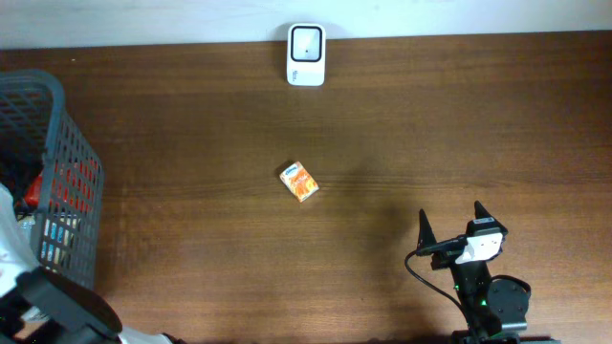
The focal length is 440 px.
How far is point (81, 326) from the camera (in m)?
0.440
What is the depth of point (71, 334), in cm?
44.5
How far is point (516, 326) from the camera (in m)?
0.582
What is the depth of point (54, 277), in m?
0.429
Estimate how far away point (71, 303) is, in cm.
42.8
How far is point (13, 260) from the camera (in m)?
0.436
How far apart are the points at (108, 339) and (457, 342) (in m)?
0.523
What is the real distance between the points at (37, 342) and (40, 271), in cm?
8.5
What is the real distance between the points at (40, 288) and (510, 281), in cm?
57.2
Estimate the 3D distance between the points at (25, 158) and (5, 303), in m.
0.382
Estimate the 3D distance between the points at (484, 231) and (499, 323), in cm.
20.6
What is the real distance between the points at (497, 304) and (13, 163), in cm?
76.0
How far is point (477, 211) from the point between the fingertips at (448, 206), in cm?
5.2
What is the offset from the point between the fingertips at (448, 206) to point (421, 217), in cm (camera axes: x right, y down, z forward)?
-4.9, 1.8, -0.7
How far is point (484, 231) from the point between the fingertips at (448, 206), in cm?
7.5
